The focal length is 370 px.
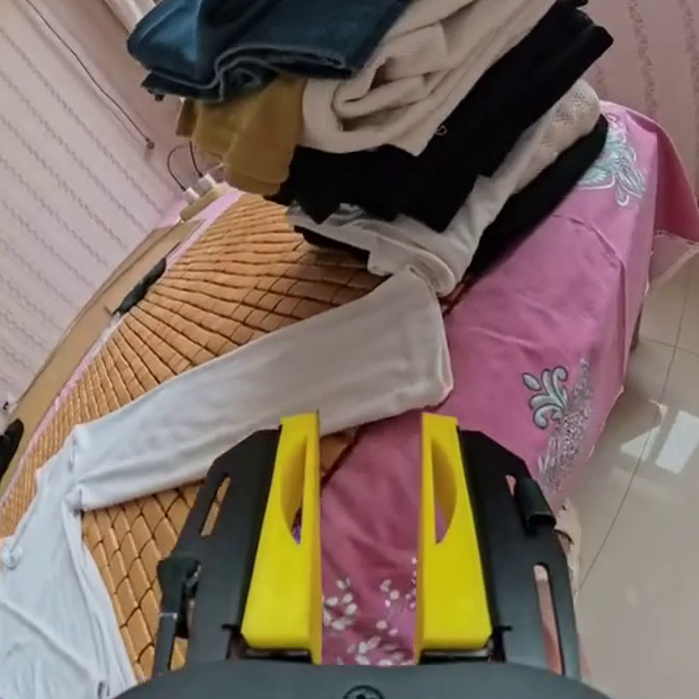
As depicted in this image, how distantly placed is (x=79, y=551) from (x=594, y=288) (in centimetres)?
58.2

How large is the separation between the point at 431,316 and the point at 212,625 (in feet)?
0.763

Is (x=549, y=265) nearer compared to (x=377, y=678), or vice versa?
(x=377, y=678)

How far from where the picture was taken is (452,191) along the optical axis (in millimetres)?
263

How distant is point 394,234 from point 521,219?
0.370 feet

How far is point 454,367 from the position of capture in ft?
0.787

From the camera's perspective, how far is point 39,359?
1523 millimetres

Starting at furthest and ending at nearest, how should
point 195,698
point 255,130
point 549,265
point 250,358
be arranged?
point 250,358 > point 549,265 > point 255,130 > point 195,698

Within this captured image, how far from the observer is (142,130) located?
157.0 cm

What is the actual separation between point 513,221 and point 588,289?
0.082 meters

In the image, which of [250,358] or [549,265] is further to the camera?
[250,358]

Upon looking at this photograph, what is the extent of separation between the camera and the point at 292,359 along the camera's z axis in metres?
0.324

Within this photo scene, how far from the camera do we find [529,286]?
0.859 feet

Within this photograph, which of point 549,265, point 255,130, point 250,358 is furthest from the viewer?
point 250,358

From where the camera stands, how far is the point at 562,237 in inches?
11.01

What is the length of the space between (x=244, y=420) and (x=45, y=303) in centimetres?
188.0

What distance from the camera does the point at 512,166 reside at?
28.4cm

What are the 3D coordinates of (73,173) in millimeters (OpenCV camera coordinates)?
(-1317, -913, 1426)

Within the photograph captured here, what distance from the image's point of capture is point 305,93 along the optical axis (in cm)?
17.2

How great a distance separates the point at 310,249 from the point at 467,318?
0.272 meters

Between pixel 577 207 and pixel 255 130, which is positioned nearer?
pixel 255 130

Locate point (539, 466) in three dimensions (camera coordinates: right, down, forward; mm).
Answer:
(125, 73, 214)

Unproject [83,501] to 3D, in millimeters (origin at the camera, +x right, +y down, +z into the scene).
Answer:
(-345, 178, 373)
